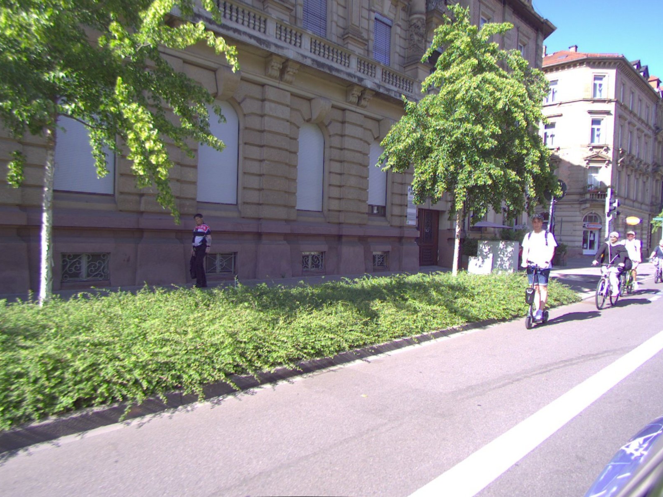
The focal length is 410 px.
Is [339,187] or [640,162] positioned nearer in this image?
[339,187]

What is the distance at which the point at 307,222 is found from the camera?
1321cm

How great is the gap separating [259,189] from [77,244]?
501 cm

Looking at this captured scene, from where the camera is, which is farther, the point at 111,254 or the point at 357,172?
the point at 357,172

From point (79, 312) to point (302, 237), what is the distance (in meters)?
8.98

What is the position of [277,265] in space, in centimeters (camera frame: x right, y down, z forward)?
(-160, 48, 1216)

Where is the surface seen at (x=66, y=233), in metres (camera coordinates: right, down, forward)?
(-5.80, -0.31, 8.66)

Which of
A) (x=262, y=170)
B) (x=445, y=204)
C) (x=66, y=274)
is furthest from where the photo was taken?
(x=445, y=204)

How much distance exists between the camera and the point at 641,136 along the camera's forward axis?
1587 inches

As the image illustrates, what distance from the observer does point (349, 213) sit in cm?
1426

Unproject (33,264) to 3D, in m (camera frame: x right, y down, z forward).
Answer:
(-6.15, 0.31, 8.10)

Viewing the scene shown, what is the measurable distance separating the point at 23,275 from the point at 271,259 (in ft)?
19.8

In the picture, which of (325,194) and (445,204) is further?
(445,204)

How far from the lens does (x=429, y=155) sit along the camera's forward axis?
34.5 ft

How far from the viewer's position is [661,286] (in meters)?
14.8

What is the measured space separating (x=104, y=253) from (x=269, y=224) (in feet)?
14.5

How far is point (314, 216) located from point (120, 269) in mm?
6285

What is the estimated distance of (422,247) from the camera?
18425 millimetres

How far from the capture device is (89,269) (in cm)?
894

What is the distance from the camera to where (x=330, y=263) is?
45.2ft

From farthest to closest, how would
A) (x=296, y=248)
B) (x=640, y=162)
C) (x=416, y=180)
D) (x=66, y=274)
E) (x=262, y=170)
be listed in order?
(x=640, y=162), (x=296, y=248), (x=262, y=170), (x=416, y=180), (x=66, y=274)

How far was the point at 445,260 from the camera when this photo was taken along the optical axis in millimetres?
19085

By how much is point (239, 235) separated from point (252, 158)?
2191 millimetres
